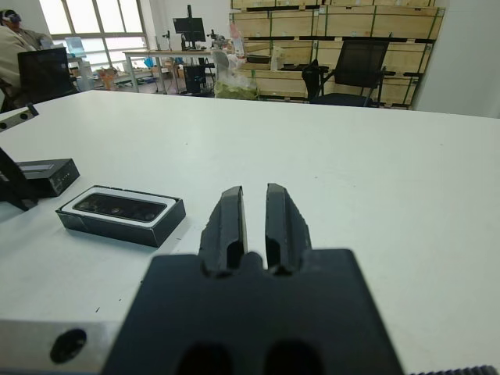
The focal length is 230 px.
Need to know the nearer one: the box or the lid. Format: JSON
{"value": "box"}

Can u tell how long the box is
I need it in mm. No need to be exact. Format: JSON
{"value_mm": 109}

